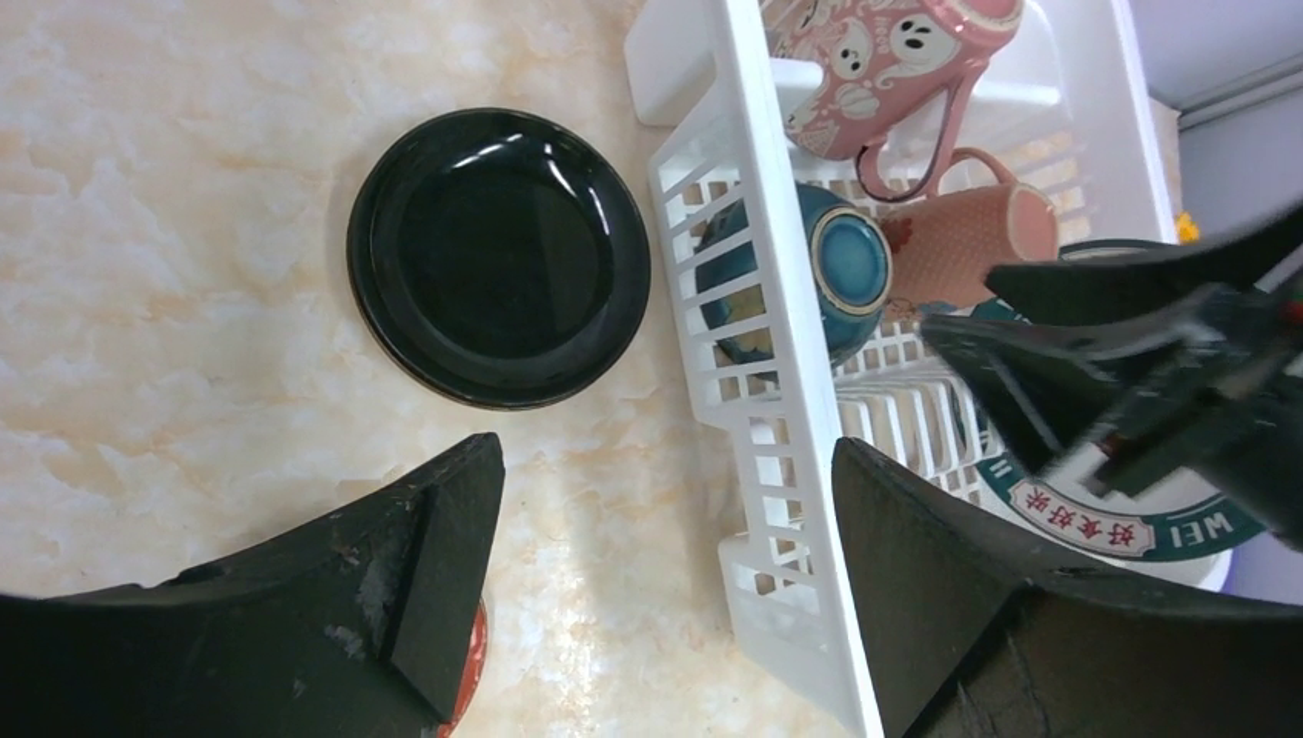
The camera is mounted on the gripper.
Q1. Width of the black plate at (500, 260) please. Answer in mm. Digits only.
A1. 149

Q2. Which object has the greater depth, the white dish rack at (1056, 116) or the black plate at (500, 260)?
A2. white dish rack

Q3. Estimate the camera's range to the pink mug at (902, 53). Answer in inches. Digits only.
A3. 13

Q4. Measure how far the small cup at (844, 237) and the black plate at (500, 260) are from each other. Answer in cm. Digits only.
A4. 19

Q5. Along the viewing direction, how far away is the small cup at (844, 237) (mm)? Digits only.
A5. 367

